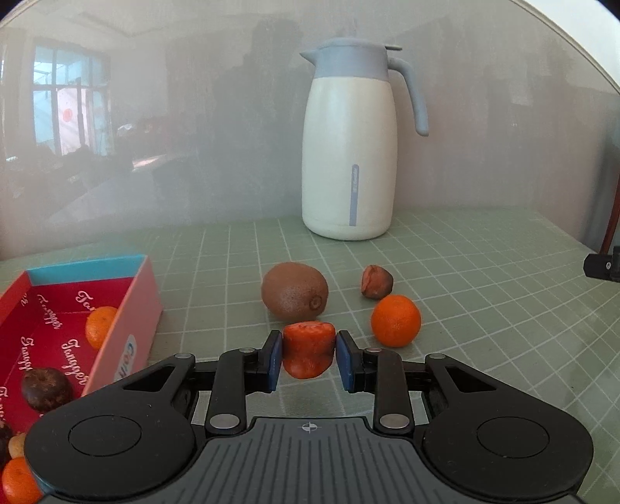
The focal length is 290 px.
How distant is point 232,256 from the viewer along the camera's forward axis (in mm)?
334

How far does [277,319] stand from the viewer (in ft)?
0.788

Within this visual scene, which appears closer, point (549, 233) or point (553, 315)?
point (553, 315)

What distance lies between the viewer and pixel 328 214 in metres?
0.355

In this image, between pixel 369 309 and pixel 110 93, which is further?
pixel 110 93

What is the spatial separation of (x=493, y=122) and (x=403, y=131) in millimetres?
222

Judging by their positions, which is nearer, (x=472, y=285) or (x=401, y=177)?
(x=472, y=285)

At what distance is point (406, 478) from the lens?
42 mm

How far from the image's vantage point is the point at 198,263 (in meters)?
0.319

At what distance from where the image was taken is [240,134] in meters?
0.388

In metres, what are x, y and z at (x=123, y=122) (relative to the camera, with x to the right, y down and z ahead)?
(-0.286, -0.222, 0.333)

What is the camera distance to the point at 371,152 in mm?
316

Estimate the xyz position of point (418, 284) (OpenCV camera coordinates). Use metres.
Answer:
(0.111, 0.017, 0.283)

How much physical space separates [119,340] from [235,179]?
12.86 inches

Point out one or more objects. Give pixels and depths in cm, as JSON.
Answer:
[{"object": "kiwi", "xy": [295, 297], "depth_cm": 21.3}, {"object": "cream thermos jug", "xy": [349, 155], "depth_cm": 31.5}, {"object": "pink box", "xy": [128, 310], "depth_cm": 16.7}, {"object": "strawberry", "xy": [308, 351], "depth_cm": 13.3}, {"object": "green checked counter", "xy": [484, 310], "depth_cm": 24.2}, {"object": "glossy grey wall panel", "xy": [155, 116], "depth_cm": 34.4}]

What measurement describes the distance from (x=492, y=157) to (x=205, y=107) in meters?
0.541

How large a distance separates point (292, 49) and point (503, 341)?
451 mm

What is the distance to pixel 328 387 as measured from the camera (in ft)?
0.592
